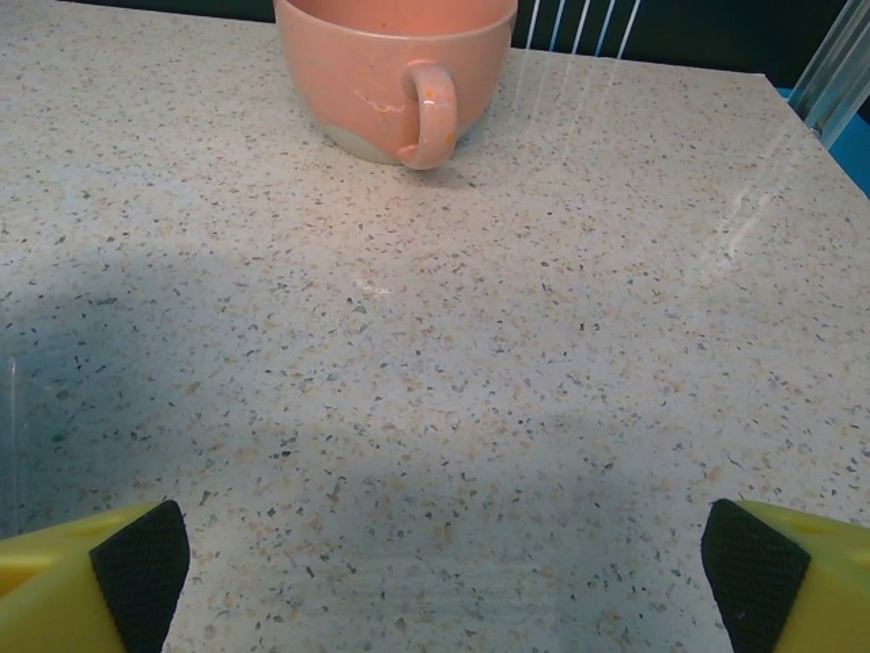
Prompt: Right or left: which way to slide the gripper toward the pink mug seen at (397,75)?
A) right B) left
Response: B

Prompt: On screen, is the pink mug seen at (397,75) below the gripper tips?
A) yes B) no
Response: B

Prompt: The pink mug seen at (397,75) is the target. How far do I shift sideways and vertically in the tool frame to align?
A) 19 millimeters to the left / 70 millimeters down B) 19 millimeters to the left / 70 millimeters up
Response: B

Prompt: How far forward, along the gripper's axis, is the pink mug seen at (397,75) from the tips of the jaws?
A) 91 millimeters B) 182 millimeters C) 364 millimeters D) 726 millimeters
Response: B

